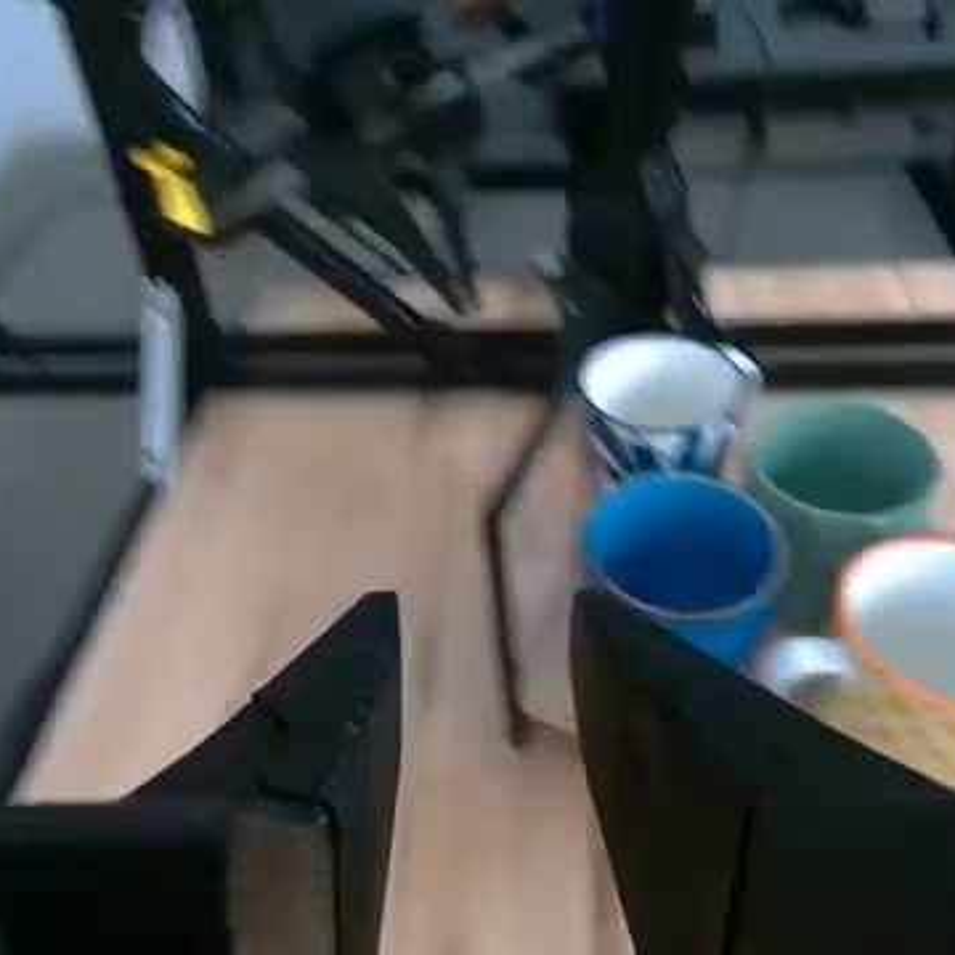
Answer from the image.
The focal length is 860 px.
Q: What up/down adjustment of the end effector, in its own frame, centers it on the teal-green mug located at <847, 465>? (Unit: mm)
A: down 95 millimeters
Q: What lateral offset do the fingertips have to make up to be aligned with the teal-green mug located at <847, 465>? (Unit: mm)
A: right 216 millimeters
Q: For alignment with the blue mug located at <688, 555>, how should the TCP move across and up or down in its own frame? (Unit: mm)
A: right 125 millimeters, then down 129 millimeters
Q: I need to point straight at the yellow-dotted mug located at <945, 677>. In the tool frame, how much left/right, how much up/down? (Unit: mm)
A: right 194 millimeters, then down 131 millimeters
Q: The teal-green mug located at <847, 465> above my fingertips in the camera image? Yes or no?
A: yes
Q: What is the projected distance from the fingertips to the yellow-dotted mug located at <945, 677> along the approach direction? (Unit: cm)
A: 18.6 centimeters
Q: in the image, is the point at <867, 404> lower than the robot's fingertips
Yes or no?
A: no
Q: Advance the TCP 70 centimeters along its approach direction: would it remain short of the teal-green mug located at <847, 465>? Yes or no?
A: no
